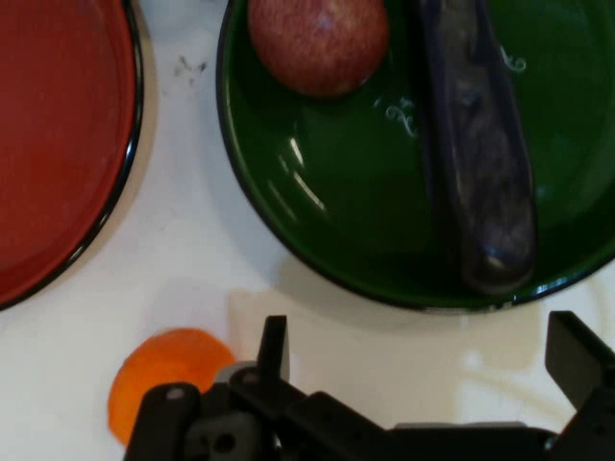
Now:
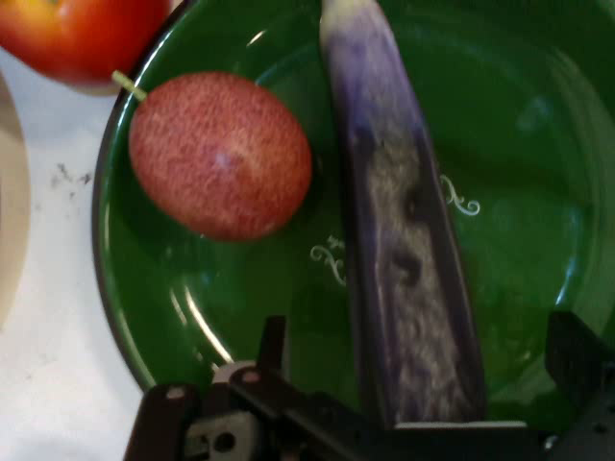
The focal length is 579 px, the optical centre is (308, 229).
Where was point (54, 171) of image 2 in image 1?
[176, 63]
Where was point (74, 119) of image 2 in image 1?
[191, 20]
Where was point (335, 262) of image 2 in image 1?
[406, 118]
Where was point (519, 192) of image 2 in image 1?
[559, 49]
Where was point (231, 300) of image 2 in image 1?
[322, 155]
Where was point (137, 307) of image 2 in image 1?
[253, 155]
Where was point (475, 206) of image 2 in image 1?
[521, 64]
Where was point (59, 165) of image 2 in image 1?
[180, 57]
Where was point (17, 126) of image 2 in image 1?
[146, 29]
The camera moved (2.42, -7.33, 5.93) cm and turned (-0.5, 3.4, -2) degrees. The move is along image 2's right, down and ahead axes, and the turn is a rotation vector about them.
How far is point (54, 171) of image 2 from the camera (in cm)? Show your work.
Match in image 1: (176, 63)
Lens distortion: small
Corrected for the turn = (176, 63) rotated by (0.5, -3.4, 2) degrees = (145, 50)
Disparity in y = 50 - 171 = -121 px
Pixels from centre = 50 - 229 = -179 px
Depth = (focal length * move down - pixels from centre * move ahead) / disparity = (579 * (-7.33) - (-179) * 5.93) / (-121) = (-4244.07 - (-1061.47)) / (-121) = -3182.6 / (-121) = 26.3 cm
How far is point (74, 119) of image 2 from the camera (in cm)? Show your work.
Match in image 1: (191, 20)
Lens distortion: small
Corrected for the turn = (191, 20) rotated by (0.5, -3.4, 2) degrees = (162, 7)
Disparity in y = 7 - 119 = -112 px
Pixels from centre = 7 - 229 = -222 px
Depth = (focal length * move down - pixels from centre * move ahead) / disparity = (579 * (-7.33) - (-222) * 5.93) / (-112) = (-4244.07 - (-1316.46)) / (-112) = -2927.61 / (-112) = 26.1 cm
